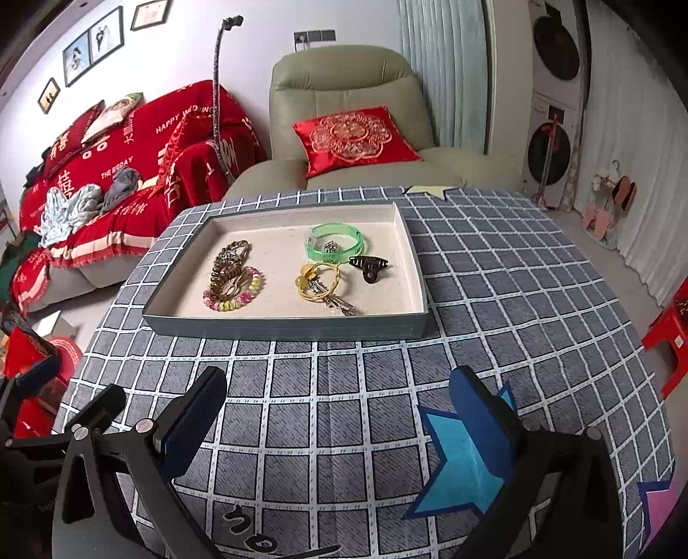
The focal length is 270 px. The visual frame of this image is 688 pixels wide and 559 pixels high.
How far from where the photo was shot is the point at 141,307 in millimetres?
295

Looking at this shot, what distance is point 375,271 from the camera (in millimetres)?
279

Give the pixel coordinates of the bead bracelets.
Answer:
(234,283)

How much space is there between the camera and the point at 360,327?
217 mm

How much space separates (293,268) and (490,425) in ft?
0.890

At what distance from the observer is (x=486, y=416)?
7.1 centimetres

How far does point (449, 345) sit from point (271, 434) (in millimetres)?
168

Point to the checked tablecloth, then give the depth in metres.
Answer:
[344, 387], 0.202 metres

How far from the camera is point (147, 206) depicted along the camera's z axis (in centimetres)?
86.1

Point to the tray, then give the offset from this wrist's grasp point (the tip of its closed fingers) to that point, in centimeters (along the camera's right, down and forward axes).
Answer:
(283, 329), offset (-4.7, -0.6, 9.3)

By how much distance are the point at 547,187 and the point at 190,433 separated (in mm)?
2232

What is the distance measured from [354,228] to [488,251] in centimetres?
18.4

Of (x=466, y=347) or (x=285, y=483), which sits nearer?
(x=285, y=483)

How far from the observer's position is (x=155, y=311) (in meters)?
0.252

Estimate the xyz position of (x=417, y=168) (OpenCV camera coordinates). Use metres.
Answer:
(0.263, -0.408, 0.764)

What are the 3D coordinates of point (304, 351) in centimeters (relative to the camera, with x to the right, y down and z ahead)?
(-2.9, 5.1, 23.1)

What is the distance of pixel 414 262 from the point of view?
0.259 m

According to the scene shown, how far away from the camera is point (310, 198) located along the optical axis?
0.460 m

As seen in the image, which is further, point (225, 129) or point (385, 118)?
point (225, 129)

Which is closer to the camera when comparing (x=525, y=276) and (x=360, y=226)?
(x=525, y=276)

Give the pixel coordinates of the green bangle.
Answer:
[337, 243]
